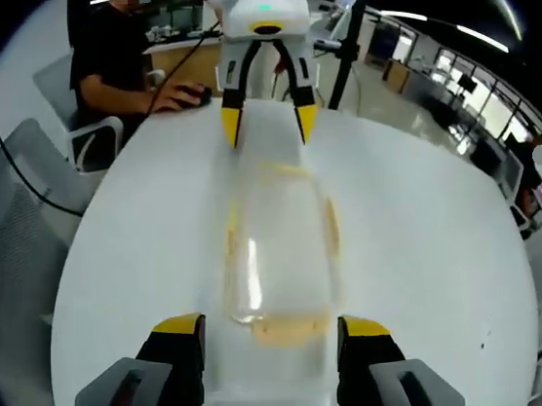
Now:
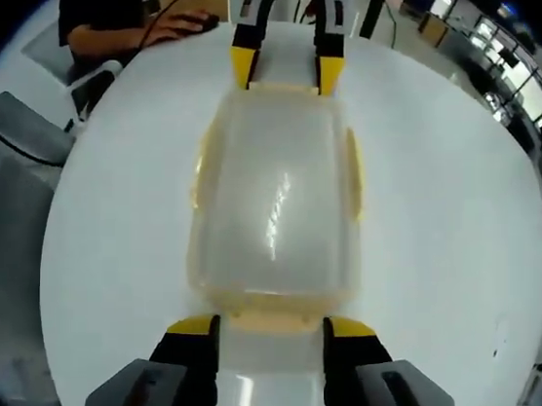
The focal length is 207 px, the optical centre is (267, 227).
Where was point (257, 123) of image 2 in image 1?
[258, 194]
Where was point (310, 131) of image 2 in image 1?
[297, 199]
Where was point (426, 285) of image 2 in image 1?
[400, 299]
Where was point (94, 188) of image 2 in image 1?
[118, 240]
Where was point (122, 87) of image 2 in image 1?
[133, 150]
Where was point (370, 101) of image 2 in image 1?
[340, 168]
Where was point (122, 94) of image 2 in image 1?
[135, 158]
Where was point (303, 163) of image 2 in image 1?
[295, 223]
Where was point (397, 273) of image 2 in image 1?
[374, 293]
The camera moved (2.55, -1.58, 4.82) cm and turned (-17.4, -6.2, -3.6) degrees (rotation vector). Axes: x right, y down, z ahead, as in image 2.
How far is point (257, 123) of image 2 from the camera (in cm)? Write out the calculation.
Match in image 1: (258, 194)
Lens distortion: too large to triangulate
Estimated depth ≈ 15.3 cm
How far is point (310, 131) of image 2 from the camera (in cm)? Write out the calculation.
Match in image 1: (297, 199)
Lens distortion: too large to triangulate
Estimated depth ≈ 15.1 cm
